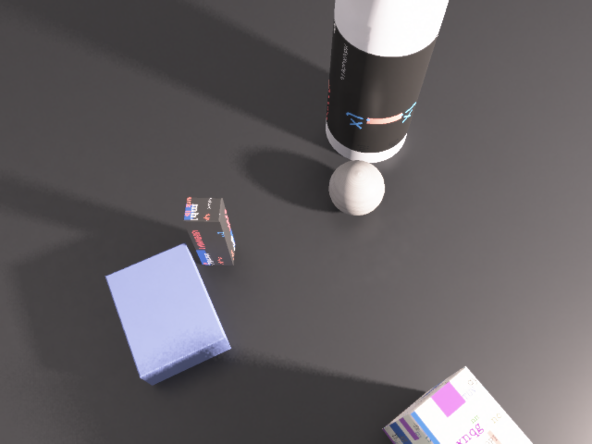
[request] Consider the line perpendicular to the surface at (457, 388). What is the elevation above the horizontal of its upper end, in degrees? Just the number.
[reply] 90
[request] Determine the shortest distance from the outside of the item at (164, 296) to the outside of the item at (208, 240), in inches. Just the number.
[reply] 0.2
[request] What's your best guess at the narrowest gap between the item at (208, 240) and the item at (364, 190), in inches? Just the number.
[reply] 3.2
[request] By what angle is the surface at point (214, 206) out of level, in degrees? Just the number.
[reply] 0
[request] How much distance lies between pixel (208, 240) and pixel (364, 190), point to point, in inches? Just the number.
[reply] 4.7
